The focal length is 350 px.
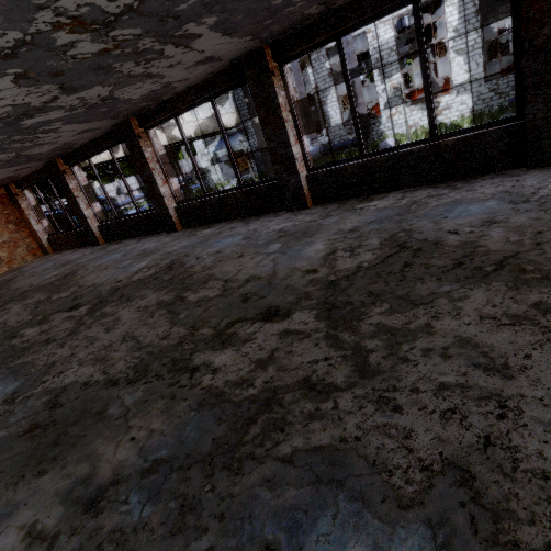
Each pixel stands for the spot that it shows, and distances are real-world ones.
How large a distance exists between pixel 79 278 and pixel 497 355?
29.5 ft

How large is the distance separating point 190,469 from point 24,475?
1429 millimetres

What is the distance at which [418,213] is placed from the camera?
204 inches

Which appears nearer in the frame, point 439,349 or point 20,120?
point 439,349

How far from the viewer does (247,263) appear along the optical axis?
5.54m

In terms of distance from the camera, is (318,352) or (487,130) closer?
(318,352)

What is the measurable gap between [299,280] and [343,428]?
7.84ft

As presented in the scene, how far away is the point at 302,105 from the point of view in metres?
25.5

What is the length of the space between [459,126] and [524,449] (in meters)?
21.1

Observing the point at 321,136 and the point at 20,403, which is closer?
the point at 20,403

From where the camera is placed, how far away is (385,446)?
6.19ft

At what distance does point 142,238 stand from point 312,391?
10.2 m

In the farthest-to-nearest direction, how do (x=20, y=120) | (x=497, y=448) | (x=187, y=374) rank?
1. (x=20, y=120)
2. (x=187, y=374)
3. (x=497, y=448)

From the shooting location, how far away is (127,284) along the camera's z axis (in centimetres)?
666

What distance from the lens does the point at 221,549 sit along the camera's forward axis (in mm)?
1656

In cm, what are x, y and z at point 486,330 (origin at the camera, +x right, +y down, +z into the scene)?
(148, 39, 246)

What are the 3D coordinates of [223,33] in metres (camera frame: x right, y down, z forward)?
(-0.77, -3.56, 5.23)

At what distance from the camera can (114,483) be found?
2.24m

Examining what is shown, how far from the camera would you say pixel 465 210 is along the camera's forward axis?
4715mm

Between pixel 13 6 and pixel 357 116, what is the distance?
533 centimetres

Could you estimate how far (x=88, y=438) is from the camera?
2.75m

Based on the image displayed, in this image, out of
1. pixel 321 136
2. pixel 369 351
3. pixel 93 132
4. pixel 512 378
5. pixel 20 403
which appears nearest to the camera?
pixel 512 378

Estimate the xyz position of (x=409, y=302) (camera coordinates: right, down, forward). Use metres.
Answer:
(1.19, 0.24, 3.10)
